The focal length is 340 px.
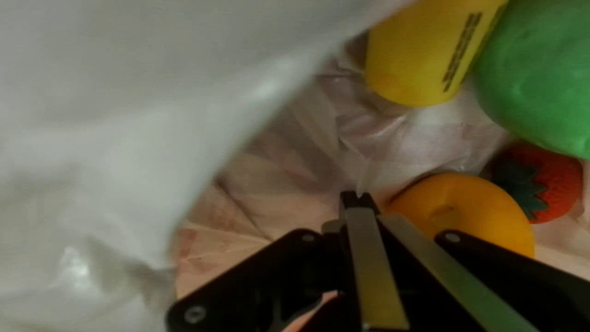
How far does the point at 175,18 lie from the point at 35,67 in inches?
2.03

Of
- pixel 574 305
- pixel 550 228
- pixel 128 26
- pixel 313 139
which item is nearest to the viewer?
pixel 574 305

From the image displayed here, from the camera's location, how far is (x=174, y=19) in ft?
0.37

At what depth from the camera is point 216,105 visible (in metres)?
0.14

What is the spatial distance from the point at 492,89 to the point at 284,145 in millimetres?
88

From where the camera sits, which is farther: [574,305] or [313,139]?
[313,139]

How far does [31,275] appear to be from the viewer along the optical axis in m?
0.18

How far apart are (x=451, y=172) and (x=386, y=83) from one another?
0.07 meters

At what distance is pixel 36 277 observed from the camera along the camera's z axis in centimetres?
18.2

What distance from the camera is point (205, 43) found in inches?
4.71

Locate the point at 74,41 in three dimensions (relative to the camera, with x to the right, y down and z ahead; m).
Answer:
(-0.074, -0.042, 0.113)

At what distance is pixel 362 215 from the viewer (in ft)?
0.46

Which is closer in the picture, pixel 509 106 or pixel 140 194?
pixel 509 106

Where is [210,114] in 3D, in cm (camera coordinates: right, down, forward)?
(-3.6, -2.2, 14.0)

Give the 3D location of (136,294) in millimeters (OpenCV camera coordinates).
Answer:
(-97, 77, 206)

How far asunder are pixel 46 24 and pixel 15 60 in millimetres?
19

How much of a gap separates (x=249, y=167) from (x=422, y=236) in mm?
87

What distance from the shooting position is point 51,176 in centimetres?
14.6

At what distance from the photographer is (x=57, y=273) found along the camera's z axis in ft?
0.60

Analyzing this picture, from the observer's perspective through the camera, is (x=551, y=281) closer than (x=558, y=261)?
Yes

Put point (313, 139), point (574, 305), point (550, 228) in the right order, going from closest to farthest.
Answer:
point (574, 305) < point (313, 139) < point (550, 228)

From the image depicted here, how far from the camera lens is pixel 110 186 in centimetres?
15.4
